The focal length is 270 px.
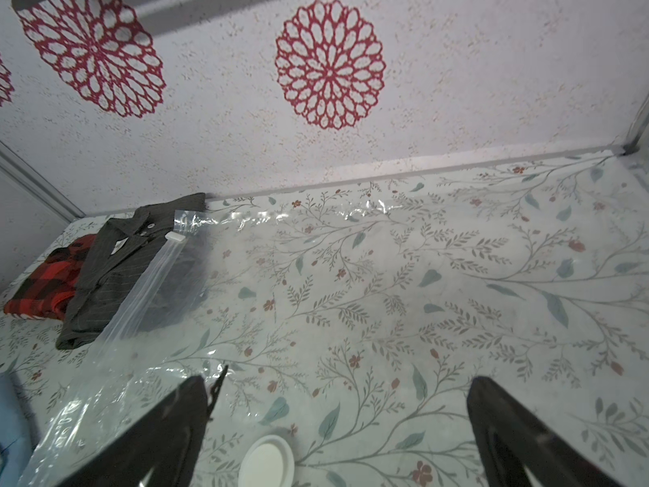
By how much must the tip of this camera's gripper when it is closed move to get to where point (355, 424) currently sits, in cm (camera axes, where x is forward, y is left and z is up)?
(17.1, -2.5, -11.5)

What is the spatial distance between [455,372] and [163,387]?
0.347 metres

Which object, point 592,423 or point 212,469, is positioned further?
point 212,469

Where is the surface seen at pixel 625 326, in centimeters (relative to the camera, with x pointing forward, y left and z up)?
(24.8, -29.2, -7.5)

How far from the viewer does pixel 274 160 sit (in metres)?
0.551

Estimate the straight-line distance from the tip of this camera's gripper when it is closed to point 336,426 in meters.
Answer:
0.212

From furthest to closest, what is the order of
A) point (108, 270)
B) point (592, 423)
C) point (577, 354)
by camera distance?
point (108, 270) > point (577, 354) > point (592, 423)

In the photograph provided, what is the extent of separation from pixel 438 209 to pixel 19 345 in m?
0.712

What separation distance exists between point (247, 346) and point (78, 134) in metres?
0.568

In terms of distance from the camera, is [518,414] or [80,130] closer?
[518,414]

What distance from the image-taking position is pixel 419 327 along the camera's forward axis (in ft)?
1.005

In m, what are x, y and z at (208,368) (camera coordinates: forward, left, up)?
(0.353, 0.144, -0.146)

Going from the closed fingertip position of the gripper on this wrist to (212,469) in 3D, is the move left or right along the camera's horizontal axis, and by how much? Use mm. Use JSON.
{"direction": "left", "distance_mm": 117}

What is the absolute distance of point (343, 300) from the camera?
0.357 meters

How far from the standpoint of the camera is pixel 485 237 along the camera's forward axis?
35.2 centimetres

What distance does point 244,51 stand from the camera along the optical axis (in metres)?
0.421

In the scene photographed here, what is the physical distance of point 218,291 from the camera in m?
0.427

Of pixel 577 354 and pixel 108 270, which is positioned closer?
pixel 577 354

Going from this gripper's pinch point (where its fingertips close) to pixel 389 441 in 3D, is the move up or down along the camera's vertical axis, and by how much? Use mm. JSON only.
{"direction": "down", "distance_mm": 121}

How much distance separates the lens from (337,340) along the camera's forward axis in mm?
326

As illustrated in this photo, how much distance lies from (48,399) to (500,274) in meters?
0.614

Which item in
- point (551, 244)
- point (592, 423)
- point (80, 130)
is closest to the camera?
point (592, 423)

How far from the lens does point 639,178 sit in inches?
13.38

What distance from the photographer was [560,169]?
0.385 metres

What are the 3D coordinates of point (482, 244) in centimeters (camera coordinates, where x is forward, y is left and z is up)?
(34.8, -20.9, -0.1)

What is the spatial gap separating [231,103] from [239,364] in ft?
1.301

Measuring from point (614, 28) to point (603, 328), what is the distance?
354 mm
